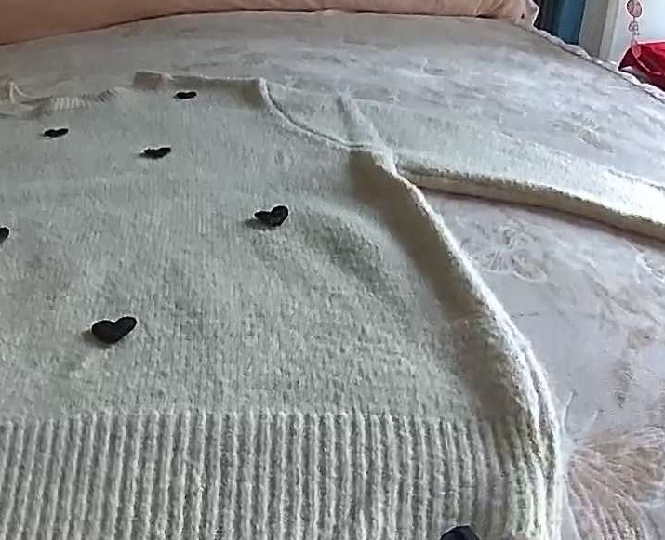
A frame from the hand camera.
Input: how far away is pixel [278, 21] from the camera in this shot
Round it.
Output: 102 cm
Input: what is distance between pixel [278, 21] and pixel [572, 55]
Round it.
Output: 69 cm
Input: is pixel [572, 55] more distant from the lens than pixel [459, 232]
Output: yep
Input: From the camera, how far is pixel [62, 431]? Round it.
Output: 20 cm
Input: From where this photo was taken, how far away is pixel [333, 269]? Round it.
Output: 31 cm
Input: From where this photo was taken, how far away is pixel [100, 204]? Round it.
Output: 35 cm
Input: How far does pixel [496, 303] lie from the point of view of this shot? Round it.
Output: 29 cm
